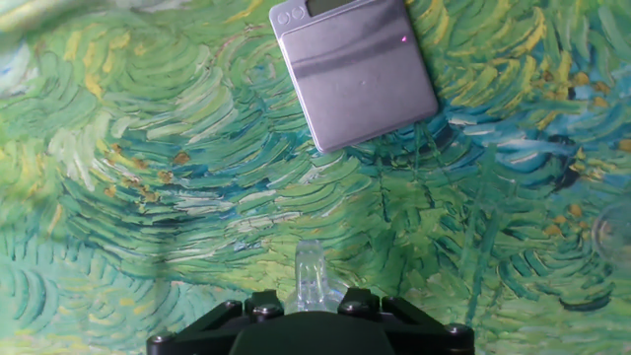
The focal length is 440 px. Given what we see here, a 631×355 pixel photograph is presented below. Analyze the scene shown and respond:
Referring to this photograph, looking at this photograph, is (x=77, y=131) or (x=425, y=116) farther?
(x=77, y=131)

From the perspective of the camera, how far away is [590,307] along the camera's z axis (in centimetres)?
37.5

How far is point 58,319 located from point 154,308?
0.296 ft

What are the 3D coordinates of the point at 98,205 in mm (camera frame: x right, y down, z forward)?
(-194, 28, 393)

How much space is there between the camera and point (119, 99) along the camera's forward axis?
0.388 m

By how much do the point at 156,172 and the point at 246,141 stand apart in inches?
3.31

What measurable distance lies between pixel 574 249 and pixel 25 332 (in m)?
0.489

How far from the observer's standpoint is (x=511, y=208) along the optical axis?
374 mm

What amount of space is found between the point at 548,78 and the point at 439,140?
10.1 cm

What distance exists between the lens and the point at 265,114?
1.250 ft

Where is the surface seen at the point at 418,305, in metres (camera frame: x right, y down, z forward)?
(0.086, 0.113, 0.383)

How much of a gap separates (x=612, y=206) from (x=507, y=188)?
8.7cm

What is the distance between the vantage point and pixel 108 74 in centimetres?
38.7

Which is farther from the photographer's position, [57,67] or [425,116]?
[57,67]

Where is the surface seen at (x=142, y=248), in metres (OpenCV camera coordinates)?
(-0.154, 0.066, 0.391)

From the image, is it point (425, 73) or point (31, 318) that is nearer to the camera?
point (425, 73)

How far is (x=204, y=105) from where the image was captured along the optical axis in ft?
1.258

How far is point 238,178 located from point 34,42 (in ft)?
0.703

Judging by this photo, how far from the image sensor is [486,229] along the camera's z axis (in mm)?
376

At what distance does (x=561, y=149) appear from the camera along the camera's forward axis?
0.369 metres

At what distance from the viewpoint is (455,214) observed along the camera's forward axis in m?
0.377
